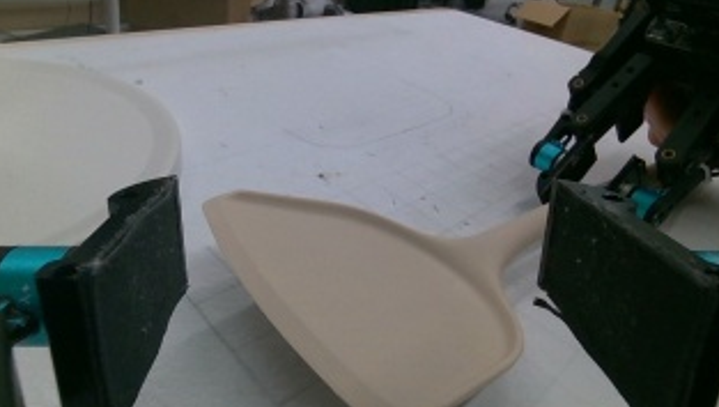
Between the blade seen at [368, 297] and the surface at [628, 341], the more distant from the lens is the blade seen at [368, 297].
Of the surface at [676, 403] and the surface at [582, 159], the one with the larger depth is the surface at [582, 159].
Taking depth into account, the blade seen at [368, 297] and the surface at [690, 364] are 10.6 centimeters apart.
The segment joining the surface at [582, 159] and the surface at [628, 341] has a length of 19.5 centimeters.
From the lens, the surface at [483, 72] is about 46.4 centimeters away.
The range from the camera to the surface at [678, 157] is 23.5 centimeters.
